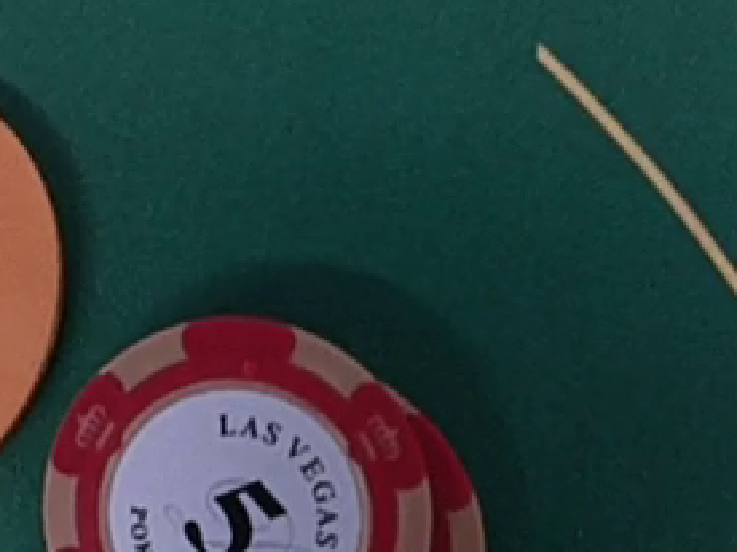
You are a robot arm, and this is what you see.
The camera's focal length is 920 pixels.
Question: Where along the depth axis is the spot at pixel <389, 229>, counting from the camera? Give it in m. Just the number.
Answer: 0.103

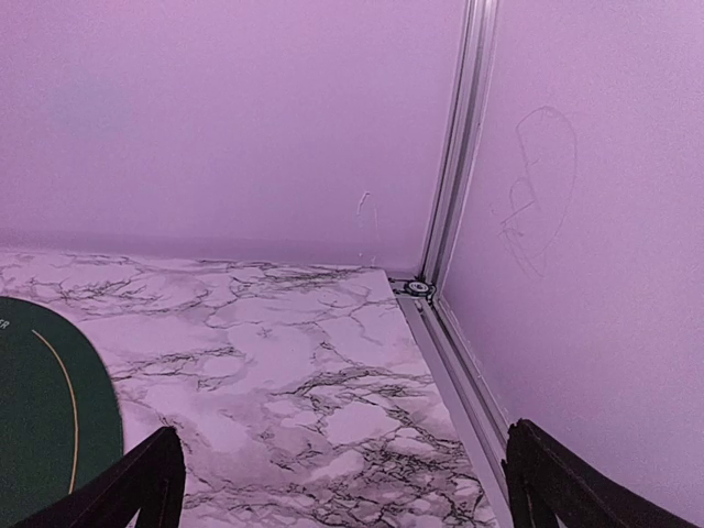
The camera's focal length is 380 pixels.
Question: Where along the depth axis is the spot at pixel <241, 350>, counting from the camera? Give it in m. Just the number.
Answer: 0.328

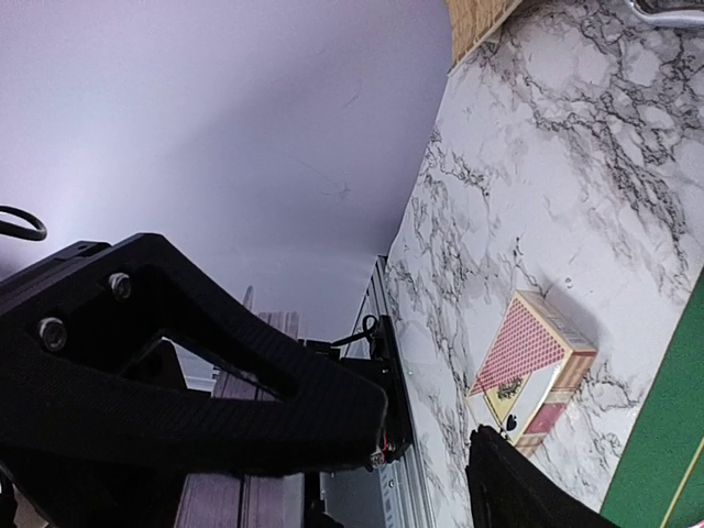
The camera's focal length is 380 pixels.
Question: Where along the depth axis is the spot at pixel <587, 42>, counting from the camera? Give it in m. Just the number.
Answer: 0.179

